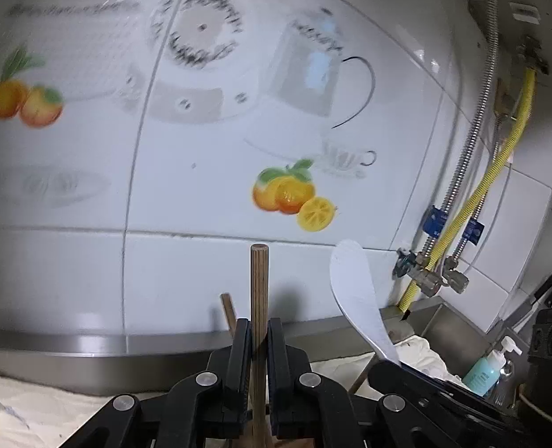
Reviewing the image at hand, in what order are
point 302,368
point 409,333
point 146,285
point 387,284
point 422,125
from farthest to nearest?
point 409,333 → point 387,284 → point 422,125 → point 146,285 → point 302,368

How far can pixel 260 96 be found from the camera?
19.7 cm

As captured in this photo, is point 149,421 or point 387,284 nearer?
point 149,421

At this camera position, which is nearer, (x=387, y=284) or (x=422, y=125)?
(x=422, y=125)

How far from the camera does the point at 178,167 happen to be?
0.624ft

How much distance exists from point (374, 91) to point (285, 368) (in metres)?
0.266

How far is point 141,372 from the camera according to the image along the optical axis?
211 mm

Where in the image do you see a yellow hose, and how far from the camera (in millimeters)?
(482,185), 337 millimeters

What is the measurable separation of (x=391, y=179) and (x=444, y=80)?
0.180 meters

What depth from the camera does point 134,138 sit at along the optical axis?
0.542 ft

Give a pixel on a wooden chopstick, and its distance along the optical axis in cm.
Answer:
[259,301], 10.6 cm

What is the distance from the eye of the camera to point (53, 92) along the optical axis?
120mm

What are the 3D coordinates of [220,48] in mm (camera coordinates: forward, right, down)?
(166, -38, -129)

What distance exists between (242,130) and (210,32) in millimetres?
83

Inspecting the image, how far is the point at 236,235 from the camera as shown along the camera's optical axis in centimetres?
23.9

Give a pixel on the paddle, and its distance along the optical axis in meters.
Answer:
(356, 296), 0.182 meters

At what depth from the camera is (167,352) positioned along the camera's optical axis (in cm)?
22.0

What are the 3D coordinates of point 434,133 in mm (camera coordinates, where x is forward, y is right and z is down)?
(317, 217, -130)

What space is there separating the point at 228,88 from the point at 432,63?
0.908ft

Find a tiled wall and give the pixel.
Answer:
(194, 195)

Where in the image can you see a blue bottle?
[487,367]

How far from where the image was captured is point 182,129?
0.590 feet
